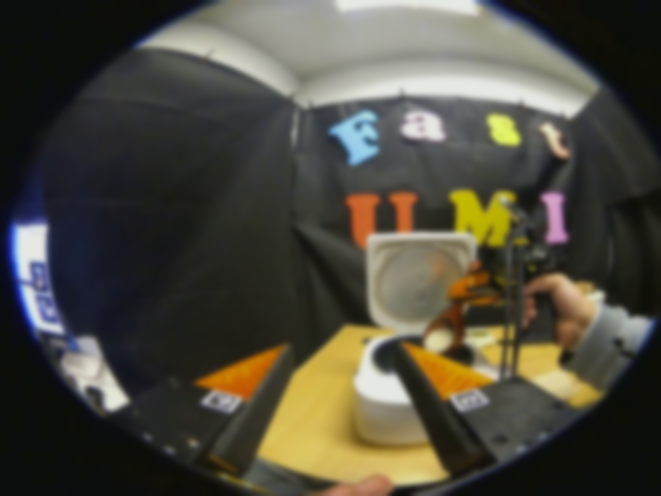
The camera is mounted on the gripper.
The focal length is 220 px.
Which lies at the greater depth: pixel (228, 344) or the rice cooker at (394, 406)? pixel (228, 344)
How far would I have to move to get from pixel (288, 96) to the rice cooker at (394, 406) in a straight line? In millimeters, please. About 1474 millimetres apart.
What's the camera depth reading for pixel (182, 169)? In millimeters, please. Looks like 570 millimetres.
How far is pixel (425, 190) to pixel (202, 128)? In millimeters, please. ~968 millimetres
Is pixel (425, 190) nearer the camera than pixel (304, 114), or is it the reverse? Going with pixel (425, 190).
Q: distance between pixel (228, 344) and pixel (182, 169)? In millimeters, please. approx 734 millimetres
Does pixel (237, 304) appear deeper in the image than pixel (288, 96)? No
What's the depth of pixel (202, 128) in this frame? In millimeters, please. 594 millimetres.
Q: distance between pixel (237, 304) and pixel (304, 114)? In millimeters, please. About 1174 millimetres, straight-line.
